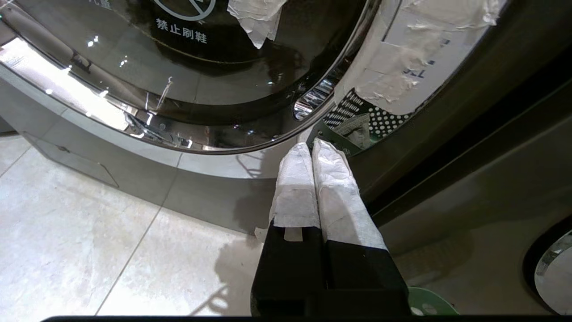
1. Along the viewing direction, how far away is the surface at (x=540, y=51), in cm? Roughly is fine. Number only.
21
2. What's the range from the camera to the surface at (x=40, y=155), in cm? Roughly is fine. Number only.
68
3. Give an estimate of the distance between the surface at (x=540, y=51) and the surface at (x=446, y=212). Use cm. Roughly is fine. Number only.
22
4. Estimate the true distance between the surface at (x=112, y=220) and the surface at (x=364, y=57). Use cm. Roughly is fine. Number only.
66
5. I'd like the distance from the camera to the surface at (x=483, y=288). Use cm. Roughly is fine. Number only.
45
